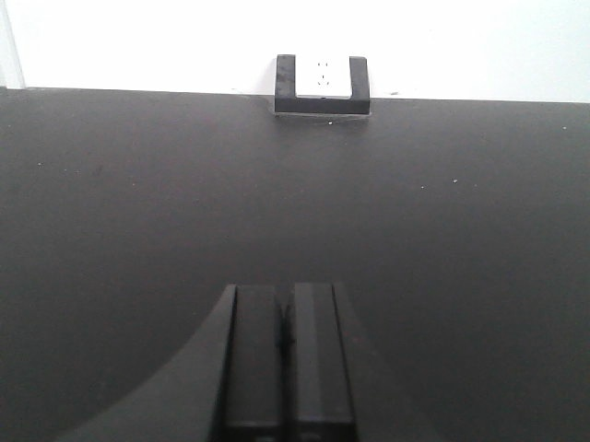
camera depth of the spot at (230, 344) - 9.4 centimetres
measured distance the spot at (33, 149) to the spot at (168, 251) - 28.8 centimetres
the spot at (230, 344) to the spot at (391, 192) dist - 41.9 centimetres
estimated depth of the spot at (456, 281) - 36.1 centimetres
